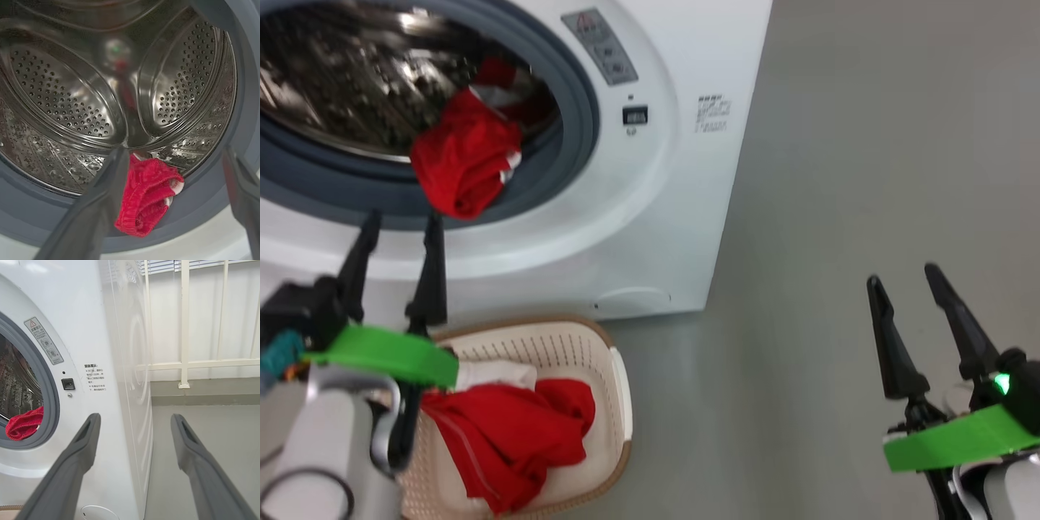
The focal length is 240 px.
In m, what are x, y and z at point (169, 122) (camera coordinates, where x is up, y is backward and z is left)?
(0.015, -0.552, -0.093)

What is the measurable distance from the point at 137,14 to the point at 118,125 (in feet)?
0.80

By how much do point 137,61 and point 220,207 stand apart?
329mm

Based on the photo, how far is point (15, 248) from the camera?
281 mm

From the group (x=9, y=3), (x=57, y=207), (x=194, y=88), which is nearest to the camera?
(x=57, y=207)

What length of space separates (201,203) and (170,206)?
4.6cm

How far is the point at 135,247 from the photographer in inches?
11.62

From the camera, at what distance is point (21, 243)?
0.913 ft

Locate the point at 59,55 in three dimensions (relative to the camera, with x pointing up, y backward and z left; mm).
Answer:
(145, -483, 135)

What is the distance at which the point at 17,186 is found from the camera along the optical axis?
1.000ft

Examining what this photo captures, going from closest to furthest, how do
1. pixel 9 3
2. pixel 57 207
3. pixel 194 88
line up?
1. pixel 57 207
2. pixel 9 3
3. pixel 194 88

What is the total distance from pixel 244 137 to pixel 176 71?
290mm

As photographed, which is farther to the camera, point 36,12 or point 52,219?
point 36,12

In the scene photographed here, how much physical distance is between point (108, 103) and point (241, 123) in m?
0.35

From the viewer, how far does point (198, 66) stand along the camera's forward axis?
48.5 cm

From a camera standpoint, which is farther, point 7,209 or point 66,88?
point 66,88

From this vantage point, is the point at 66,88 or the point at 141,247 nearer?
the point at 141,247

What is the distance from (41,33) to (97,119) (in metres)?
0.20

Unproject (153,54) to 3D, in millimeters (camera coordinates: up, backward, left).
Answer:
(153, -477, -47)

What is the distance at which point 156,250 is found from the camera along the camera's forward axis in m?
0.30

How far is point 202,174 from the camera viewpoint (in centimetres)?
30.1

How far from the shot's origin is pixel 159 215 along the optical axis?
11.35 inches

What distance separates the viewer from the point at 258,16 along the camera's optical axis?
0.531ft
